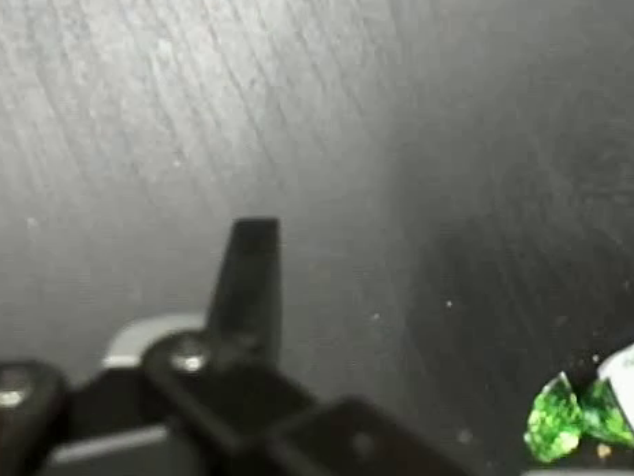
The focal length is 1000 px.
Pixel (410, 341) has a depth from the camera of 9.3 inches.
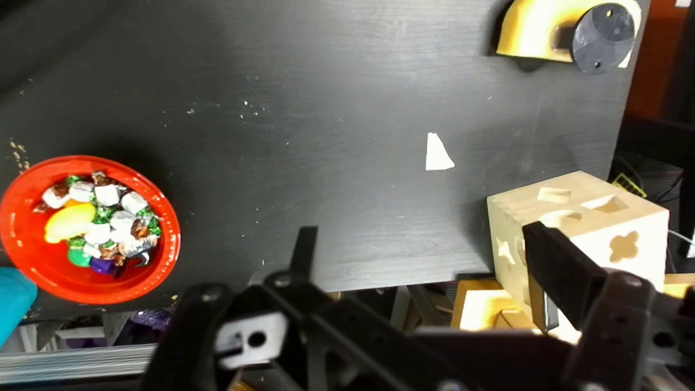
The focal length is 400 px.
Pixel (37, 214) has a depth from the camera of 16.8 inches.
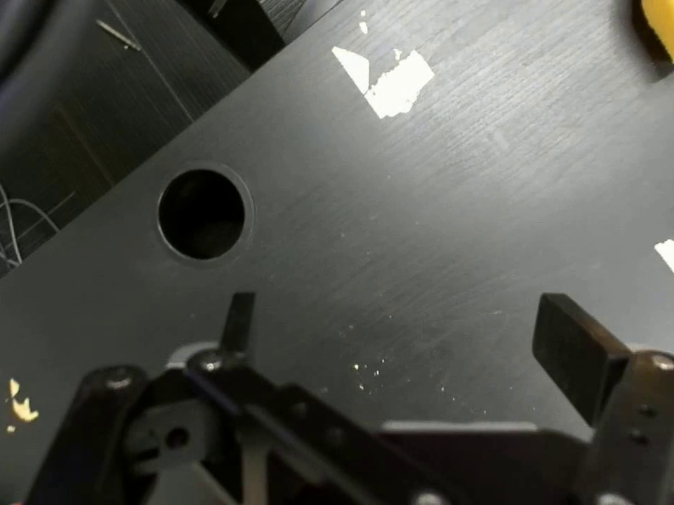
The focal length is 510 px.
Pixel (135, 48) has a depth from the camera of 48.0 inches.
